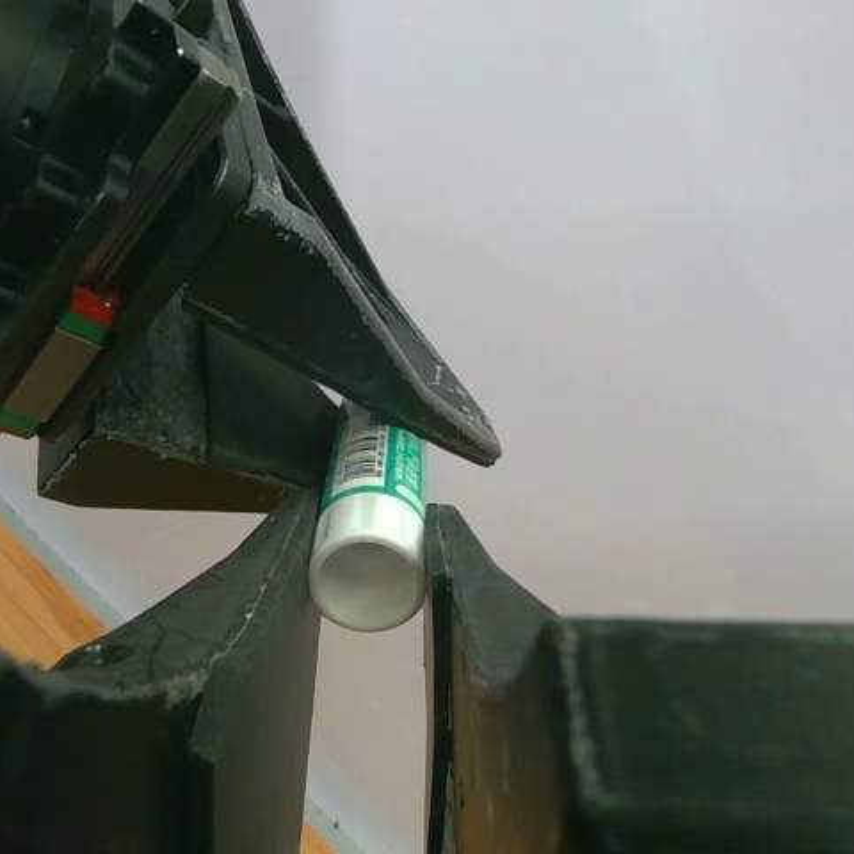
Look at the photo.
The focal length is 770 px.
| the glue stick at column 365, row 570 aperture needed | 2 centimetres. |
